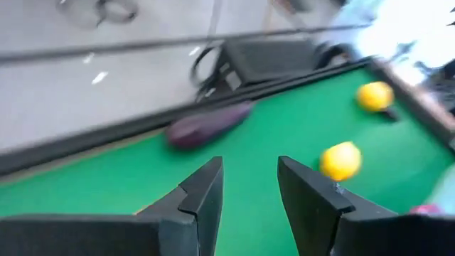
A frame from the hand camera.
Direction check: does moving the eggplant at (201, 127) to the yellow lemon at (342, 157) mean going left or right in the image?
Answer: right
is the eggplant too wide for a gripper opening of 2 cm?
Answer: yes
